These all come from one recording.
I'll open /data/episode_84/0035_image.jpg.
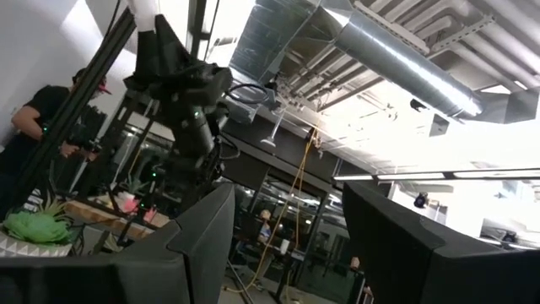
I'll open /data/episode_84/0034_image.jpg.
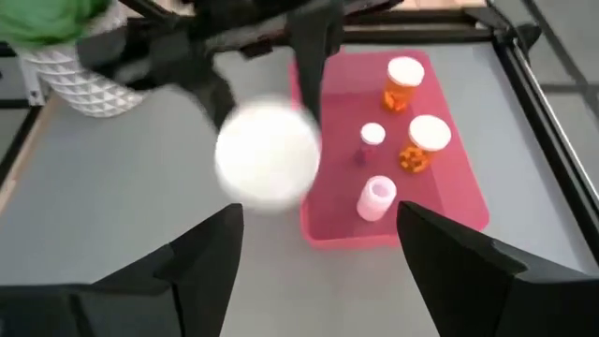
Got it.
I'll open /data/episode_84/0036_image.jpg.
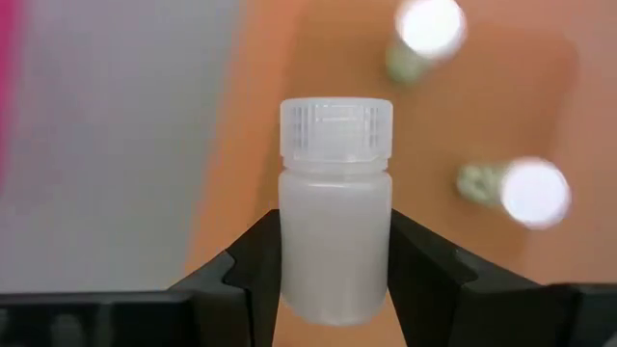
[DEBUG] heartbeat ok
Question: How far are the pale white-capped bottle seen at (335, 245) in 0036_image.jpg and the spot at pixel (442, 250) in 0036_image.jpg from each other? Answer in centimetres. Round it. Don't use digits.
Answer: Three centimetres

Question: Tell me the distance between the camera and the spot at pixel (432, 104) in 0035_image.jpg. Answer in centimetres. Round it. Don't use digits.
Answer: Two hundred twenty-eight centimetres

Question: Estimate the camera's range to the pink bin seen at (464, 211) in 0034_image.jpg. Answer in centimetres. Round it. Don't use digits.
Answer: Thirty-two centimetres

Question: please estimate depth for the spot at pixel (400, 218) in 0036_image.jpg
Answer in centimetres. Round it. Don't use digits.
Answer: Nine centimetres

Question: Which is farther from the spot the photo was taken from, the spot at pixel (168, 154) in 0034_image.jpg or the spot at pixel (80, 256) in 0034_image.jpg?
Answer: The spot at pixel (168, 154) in 0034_image.jpg

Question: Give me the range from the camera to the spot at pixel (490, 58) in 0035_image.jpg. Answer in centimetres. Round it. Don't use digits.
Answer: Two hundred fourteen centimetres

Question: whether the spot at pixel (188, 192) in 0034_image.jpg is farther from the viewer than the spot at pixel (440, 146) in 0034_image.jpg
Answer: Yes

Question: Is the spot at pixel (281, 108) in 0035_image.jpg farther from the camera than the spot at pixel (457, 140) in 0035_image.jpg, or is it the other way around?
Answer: The spot at pixel (281, 108) in 0035_image.jpg

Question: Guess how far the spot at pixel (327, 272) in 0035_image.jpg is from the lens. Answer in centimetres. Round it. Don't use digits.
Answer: Four hundred fifty-seven centimetres

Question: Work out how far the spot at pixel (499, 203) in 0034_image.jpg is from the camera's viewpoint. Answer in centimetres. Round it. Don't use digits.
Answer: Thirty-six centimetres

